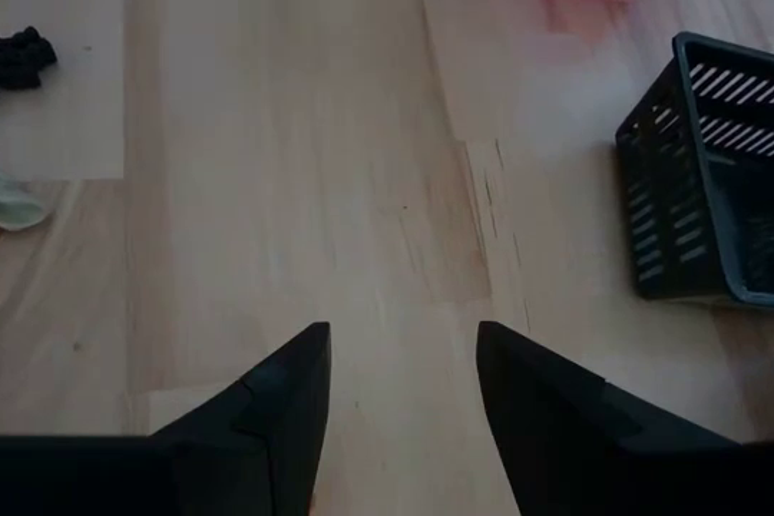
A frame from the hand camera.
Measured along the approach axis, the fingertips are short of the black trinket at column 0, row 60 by 8.6 cm.
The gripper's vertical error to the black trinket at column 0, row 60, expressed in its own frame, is 6.4 cm up.
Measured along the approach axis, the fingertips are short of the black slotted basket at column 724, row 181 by 14.4 cm.
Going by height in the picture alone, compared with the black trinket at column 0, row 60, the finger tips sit lower.
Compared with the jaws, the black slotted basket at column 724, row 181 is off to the right.
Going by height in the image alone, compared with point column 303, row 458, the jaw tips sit higher.
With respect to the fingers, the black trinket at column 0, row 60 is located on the left.
